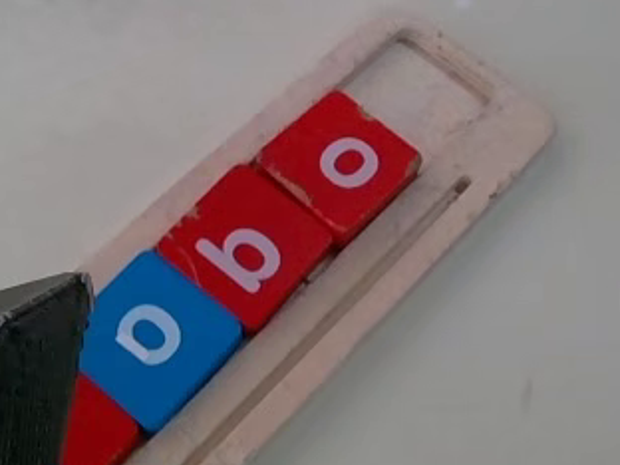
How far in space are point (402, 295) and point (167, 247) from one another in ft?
0.18

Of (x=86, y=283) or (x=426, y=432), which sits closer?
(x=86, y=283)

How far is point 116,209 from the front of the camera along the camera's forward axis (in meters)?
0.19

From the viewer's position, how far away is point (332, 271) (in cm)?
18.6

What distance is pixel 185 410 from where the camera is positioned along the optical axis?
0.17 m

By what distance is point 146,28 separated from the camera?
0.22 meters

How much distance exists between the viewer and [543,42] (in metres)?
0.23

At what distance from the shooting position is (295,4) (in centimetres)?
22.3

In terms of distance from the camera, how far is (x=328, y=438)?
172 millimetres

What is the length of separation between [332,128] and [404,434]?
0.08 m

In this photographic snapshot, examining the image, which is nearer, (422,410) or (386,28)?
(422,410)

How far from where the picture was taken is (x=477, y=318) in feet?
0.61

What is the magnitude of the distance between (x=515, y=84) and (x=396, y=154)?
0.05 meters

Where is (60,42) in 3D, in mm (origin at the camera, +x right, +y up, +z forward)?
(-68, 52, 212)

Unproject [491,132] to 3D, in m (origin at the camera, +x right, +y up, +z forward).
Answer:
(0.048, 0.026, 0.207)

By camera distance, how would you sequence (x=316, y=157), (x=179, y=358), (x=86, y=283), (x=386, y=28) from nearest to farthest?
(x=86, y=283)
(x=179, y=358)
(x=316, y=157)
(x=386, y=28)

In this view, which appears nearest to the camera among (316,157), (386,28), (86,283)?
(86,283)

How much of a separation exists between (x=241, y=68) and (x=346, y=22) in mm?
34

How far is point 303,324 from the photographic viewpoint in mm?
180

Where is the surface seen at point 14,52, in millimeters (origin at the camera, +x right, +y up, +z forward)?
(-79, 48, 209)

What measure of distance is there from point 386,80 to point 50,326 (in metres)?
0.15

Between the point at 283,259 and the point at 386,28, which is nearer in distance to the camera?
the point at 283,259

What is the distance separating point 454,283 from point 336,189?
3.6 cm
